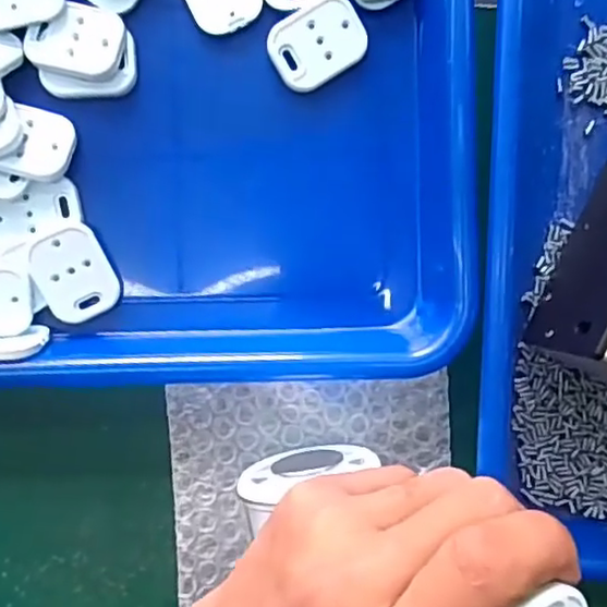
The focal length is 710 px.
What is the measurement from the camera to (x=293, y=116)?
0.305 m

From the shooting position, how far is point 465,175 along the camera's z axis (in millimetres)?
285

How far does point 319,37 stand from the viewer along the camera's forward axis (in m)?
0.296

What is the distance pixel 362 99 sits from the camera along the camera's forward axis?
30.6cm

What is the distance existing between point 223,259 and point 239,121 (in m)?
0.059

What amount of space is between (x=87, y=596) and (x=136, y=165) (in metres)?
0.193

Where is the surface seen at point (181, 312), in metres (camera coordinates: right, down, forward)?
(-0.053, 0.004, 0.310)

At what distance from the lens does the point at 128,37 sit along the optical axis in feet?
0.977

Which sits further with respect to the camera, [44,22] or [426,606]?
[44,22]

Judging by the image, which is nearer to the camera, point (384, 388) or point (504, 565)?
point (504, 565)

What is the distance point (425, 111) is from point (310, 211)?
0.065 metres

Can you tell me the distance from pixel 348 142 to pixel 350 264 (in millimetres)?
53

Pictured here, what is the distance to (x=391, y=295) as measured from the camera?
1.008 feet

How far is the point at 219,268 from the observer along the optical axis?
0.308 m

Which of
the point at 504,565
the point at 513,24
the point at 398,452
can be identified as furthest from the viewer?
the point at 398,452

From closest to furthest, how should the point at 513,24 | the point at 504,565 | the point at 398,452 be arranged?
the point at 504,565 < the point at 513,24 < the point at 398,452

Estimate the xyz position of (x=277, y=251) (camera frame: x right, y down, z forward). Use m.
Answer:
(-0.011, -0.023, 0.310)

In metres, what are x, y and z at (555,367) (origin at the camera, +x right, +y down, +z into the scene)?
(0.111, 0.028, 0.310)

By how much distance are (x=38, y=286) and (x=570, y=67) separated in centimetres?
24.4

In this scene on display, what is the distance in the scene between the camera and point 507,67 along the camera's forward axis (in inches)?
11.14

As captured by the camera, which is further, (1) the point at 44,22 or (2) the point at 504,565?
(1) the point at 44,22

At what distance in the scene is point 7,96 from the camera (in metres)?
0.291
